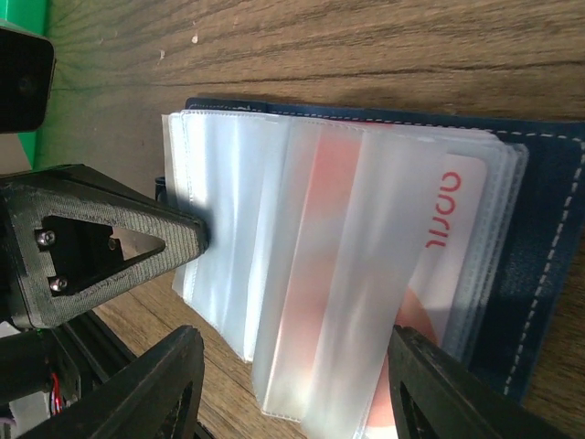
Query: What about the red-orange blotch located at <417, 316>, within 0.7 in of the jaw tips?
(1) No
(2) Yes
Result: (1) No
